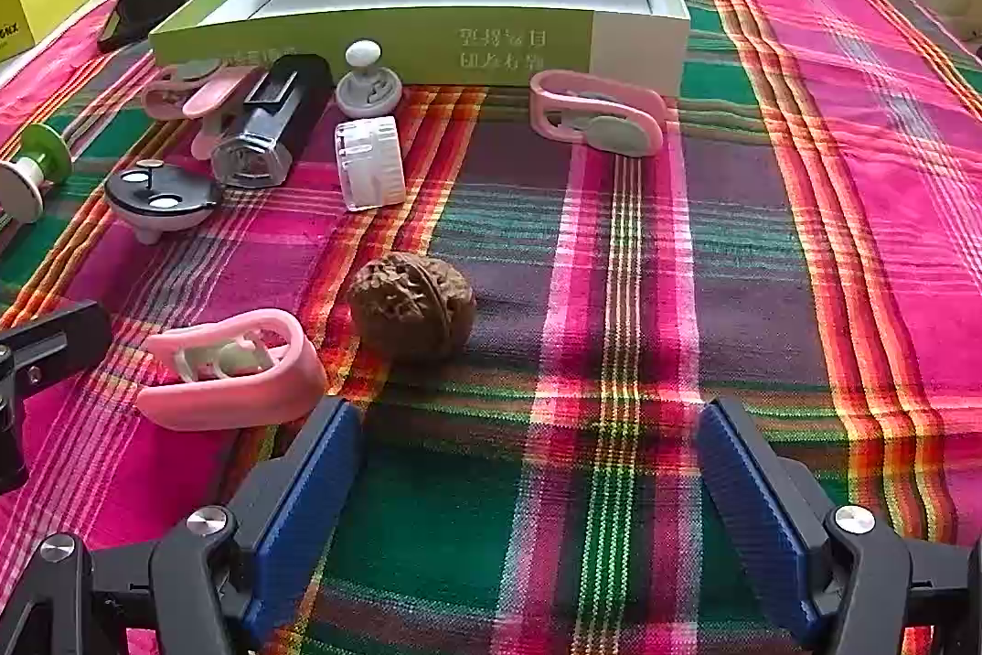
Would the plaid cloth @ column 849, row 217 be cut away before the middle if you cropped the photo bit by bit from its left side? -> no
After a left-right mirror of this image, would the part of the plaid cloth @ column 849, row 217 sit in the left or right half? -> left
